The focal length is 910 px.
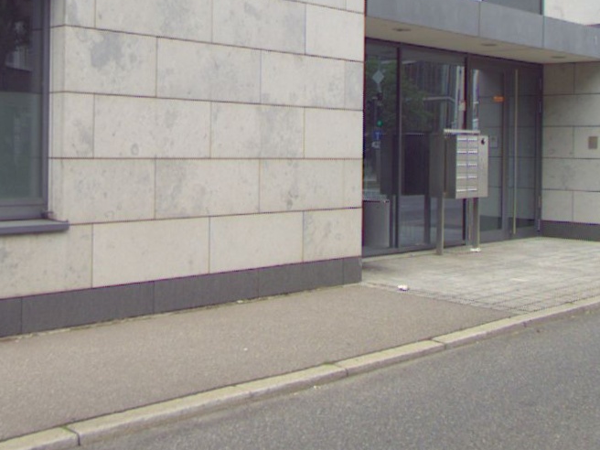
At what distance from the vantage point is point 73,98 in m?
6.82

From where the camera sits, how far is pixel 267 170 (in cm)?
870

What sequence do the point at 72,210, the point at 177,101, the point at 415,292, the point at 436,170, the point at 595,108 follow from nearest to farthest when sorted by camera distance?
the point at 72,210 → the point at 177,101 → the point at 415,292 → the point at 436,170 → the point at 595,108

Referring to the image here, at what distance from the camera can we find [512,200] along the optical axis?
600 inches

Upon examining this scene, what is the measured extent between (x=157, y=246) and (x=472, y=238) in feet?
24.5

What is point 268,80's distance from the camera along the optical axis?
8.65 metres

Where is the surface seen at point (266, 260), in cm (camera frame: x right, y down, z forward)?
(-34, 32, 875)

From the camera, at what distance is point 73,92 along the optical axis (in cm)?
681

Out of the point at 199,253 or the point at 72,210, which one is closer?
the point at 72,210

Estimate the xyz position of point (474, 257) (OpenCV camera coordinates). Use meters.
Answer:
(2.12, 0.37, 12.16)

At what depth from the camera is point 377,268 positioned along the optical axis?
1072cm

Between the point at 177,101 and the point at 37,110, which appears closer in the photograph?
the point at 37,110

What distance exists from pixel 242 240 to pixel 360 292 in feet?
4.52

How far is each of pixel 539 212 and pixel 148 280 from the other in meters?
10.6

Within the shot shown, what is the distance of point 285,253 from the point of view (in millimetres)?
8993

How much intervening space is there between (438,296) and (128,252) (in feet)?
10.8

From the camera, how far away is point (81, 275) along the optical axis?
6998 millimetres

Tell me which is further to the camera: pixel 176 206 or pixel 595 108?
pixel 595 108

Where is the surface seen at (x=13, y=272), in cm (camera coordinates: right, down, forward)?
(-211, 35, 649)

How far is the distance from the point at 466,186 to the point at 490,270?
6.20 feet

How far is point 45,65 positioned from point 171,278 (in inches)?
81.9

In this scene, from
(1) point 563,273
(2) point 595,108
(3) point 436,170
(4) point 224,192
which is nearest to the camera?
(4) point 224,192

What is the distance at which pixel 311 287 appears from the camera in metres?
9.18
